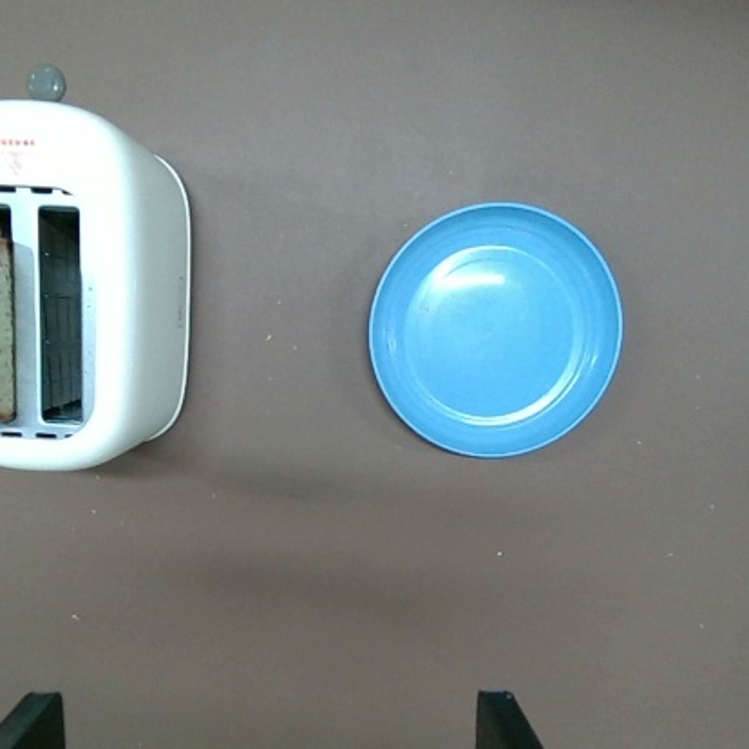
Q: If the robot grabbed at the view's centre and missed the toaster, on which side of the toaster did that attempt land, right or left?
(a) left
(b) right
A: (b) right
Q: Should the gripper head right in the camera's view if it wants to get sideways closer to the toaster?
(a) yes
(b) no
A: (b) no
